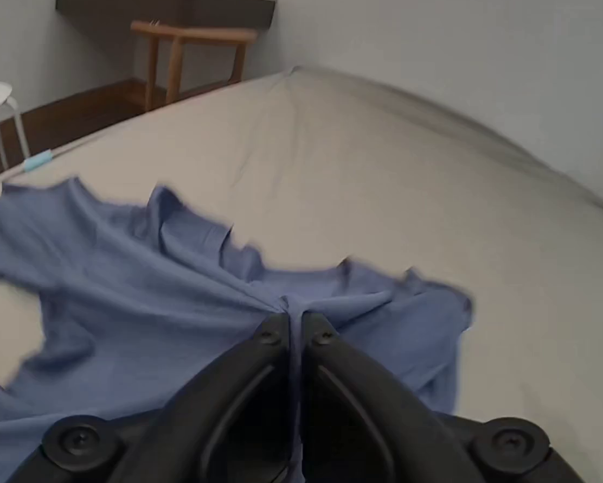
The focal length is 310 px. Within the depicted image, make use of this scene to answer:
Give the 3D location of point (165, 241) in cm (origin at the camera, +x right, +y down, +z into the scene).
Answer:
(-12.7, 0.4, 27.3)

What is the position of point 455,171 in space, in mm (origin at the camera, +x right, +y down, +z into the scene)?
(374, -156, 671)

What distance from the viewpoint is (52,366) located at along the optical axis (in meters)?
0.17

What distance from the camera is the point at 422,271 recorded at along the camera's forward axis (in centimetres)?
38.3

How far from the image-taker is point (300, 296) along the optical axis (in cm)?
29.0

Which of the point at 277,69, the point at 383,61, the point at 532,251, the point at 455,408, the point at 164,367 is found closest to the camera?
the point at 164,367

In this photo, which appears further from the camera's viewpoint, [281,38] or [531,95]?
[281,38]

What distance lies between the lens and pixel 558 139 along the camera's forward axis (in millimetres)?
984

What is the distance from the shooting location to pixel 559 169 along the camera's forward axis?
105.0 cm

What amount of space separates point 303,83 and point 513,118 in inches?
35.62

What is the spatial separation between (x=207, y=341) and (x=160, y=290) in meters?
0.06

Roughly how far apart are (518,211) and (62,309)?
82.0 centimetres

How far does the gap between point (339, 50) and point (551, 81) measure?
0.94 meters

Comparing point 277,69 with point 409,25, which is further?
point 277,69

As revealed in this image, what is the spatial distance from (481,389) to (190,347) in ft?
0.93

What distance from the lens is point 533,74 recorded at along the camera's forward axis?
0.89m

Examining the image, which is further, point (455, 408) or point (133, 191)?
point (133, 191)

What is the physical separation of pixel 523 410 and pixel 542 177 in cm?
98.4

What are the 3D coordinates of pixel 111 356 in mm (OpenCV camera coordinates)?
(-138, 91, 194)

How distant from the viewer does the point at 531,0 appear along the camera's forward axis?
2.328ft

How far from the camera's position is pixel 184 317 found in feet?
0.73

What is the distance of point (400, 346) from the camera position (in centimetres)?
25.5

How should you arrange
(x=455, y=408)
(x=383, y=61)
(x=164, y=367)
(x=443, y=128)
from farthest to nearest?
(x=383, y=61), (x=443, y=128), (x=455, y=408), (x=164, y=367)
